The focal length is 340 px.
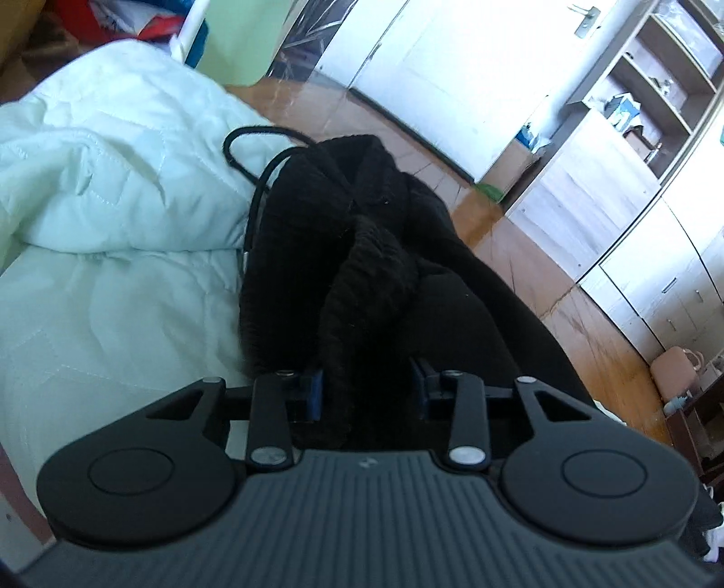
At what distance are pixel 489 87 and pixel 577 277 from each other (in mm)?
896

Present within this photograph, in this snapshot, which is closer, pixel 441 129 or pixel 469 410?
pixel 469 410

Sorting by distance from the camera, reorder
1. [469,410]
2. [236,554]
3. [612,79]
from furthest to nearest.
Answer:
[612,79] > [469,410] > [236,554]

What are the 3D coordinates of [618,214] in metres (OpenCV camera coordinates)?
(1.024, -0.359, 1.065)

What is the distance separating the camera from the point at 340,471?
0.060m

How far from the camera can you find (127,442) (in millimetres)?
58

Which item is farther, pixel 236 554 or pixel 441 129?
pixel 441 129

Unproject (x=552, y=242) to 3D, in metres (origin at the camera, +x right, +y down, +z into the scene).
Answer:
(0.771, -0.247, 1.239)

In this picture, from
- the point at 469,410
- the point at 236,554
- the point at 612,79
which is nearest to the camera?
the point at 236,554

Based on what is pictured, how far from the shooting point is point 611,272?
1.175 metres

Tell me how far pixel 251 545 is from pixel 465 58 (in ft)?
5.411

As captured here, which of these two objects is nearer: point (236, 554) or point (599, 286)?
point (236, 554)

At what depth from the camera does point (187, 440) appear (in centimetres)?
6.3

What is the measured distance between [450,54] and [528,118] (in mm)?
455

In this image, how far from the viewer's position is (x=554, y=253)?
1.253 meters

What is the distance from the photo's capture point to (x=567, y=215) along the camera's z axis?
46.05 inches

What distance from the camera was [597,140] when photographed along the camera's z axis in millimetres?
996

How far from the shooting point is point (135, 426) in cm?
6.4

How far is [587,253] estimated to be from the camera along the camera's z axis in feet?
3.893

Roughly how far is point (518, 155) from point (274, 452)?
1.501 metres

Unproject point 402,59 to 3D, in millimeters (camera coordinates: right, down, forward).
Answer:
(170, -1133, 1286)

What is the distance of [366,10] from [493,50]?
716mm

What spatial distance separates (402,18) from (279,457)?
181.6 cm
